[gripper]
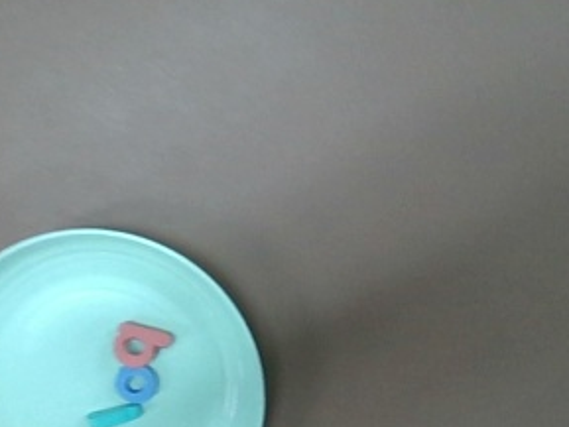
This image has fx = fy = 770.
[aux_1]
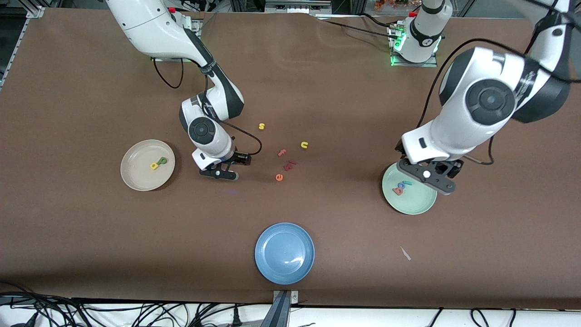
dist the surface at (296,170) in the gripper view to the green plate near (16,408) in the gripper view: 22.0cm.
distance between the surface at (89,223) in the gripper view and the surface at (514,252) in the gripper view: 24.8cm.
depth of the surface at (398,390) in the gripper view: 46.2cm.
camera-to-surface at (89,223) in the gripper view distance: 44.1cm.
